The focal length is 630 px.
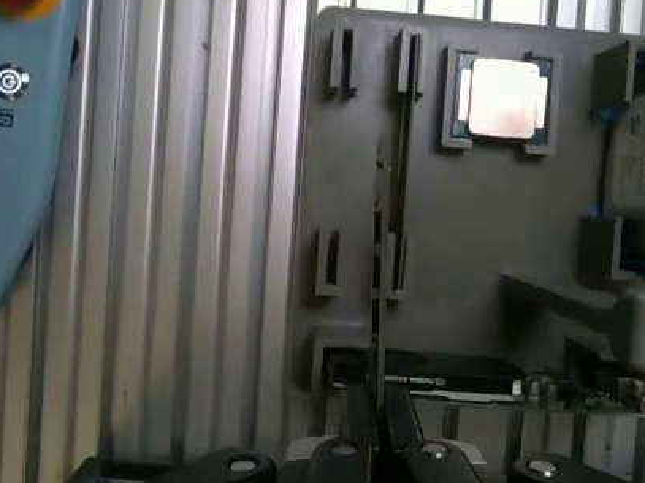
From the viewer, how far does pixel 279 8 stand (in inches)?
13.97

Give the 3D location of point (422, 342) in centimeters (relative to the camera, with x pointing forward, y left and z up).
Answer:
(35.7, -5.7, -5.8)

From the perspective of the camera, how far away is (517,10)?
0.360m

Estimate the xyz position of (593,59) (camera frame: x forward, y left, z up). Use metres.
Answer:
(0.356, -0.156, 0.105)

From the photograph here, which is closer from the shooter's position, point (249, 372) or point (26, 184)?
point (26, 184)

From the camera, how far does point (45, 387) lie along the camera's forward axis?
35.0 cm

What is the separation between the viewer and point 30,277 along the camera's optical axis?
13.67 inches

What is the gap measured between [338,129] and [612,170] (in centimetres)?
15.5

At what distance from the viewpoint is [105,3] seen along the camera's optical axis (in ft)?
1.131

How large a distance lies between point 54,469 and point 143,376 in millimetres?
73

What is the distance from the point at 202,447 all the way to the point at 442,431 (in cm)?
14.1

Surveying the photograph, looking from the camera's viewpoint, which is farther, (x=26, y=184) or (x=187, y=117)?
(x=187, y=117)

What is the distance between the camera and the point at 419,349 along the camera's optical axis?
356 mm

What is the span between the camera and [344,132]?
0.350m

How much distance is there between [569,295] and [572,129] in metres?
0.124

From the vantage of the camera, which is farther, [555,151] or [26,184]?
[555,151]

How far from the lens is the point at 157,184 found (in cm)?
35.3

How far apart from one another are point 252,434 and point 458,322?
135 millimetres

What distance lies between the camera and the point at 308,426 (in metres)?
0.363

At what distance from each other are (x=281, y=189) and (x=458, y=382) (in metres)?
0.145

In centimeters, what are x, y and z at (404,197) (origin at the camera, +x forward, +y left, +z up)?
(34.0, -4.5, 2.4)
